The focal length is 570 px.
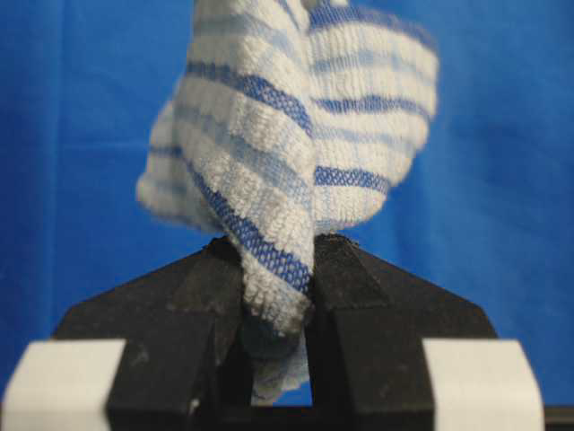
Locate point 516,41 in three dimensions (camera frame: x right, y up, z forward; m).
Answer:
(0.214, 0.152, 0.509)

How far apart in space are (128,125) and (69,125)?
0.053 meters

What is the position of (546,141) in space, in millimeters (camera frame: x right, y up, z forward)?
(230, 60, 486)

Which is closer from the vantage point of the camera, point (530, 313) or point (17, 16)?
point (530, 313)

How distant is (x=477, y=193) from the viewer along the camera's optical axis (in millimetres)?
477

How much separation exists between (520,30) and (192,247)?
0.349 meters

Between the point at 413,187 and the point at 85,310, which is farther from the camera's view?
the point at 413,187

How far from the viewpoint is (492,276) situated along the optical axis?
0.356 feet

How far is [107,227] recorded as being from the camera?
47.5 cm

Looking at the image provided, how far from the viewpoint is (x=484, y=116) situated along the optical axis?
493 mm

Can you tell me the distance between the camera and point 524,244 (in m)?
0.465

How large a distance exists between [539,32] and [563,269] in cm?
21.5

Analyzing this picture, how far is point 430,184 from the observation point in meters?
0.482

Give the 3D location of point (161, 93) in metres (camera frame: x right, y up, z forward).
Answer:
(-0.102, 0.104, 0.507)

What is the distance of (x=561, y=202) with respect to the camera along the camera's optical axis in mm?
472

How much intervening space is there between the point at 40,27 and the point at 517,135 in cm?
44.0

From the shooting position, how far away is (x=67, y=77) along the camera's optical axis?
0.513 meters

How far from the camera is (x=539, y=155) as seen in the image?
48.3 centimetres

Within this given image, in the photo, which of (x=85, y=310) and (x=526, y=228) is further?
(x=526, y=228)

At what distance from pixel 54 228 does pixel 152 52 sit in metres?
0.179

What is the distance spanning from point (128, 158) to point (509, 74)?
1.123ft
